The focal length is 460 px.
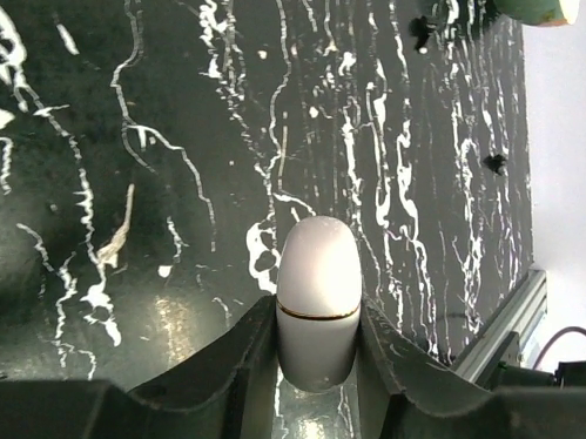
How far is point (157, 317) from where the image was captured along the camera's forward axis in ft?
0.653

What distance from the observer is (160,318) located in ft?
0.656

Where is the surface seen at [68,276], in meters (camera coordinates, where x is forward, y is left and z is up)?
(0.172, 0.082, -0.021)

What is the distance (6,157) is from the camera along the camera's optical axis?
0.519 feet

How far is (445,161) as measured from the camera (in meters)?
0.432

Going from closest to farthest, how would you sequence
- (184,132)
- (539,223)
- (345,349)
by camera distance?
(345,349)
(184,132)
(539,223)

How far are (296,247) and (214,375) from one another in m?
0.049

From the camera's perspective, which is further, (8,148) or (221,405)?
(8,148)

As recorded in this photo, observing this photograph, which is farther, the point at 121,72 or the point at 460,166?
the point at 460,166

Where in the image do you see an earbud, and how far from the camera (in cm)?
[320,277], 11.5 cm

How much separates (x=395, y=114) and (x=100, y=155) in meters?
0.241

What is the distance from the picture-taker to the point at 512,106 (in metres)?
0.601

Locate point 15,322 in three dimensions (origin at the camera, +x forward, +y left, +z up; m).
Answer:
(0.159, 0.094, -0.035)

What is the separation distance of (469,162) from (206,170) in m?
0.346

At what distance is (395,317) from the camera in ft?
1.175

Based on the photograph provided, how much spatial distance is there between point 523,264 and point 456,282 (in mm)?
257

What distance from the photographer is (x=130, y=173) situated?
7.53 inches

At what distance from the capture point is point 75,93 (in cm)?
17.6
